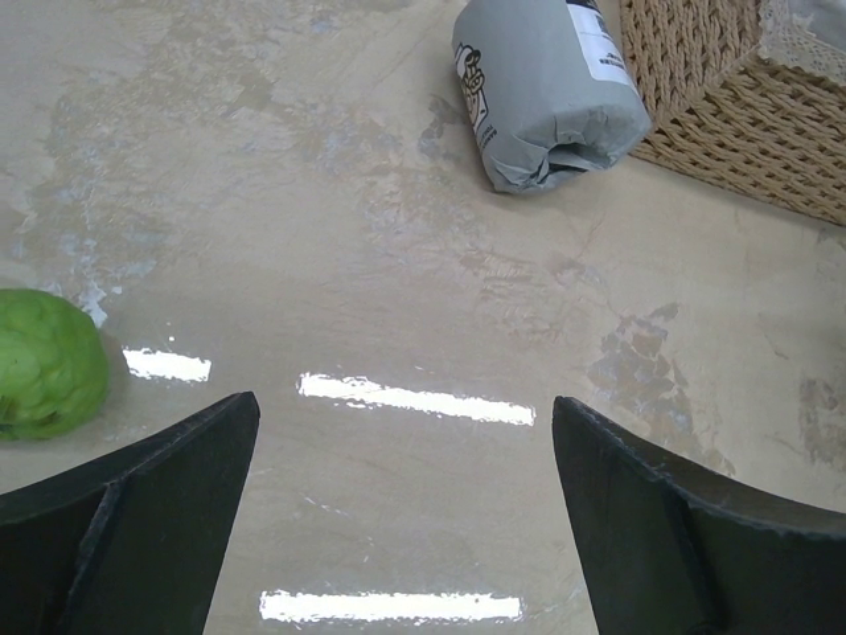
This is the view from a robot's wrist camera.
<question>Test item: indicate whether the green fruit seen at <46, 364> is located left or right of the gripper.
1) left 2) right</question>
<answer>1</answer>
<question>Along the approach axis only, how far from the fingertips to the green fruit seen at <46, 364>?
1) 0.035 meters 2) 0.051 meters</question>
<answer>2</answer>
